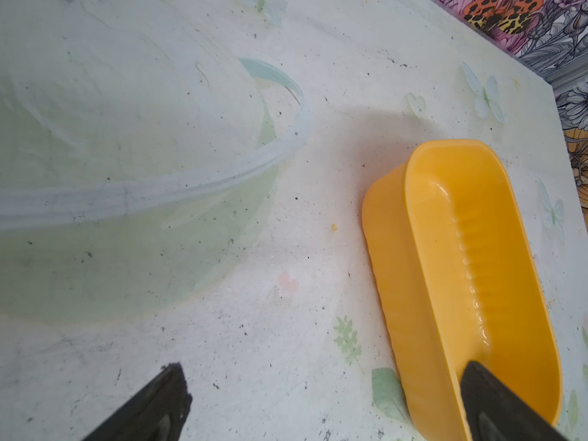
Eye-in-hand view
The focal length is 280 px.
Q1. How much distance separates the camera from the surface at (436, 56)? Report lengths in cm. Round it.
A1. 37 centimeters

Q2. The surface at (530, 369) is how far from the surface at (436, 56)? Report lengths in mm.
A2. 372 millimeters

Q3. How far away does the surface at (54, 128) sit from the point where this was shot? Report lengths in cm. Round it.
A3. 17 centimeters

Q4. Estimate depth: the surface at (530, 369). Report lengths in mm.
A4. 252 millimeters

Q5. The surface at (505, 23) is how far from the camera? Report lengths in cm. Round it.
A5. 47 centimeters

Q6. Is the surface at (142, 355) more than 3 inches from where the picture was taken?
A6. yep

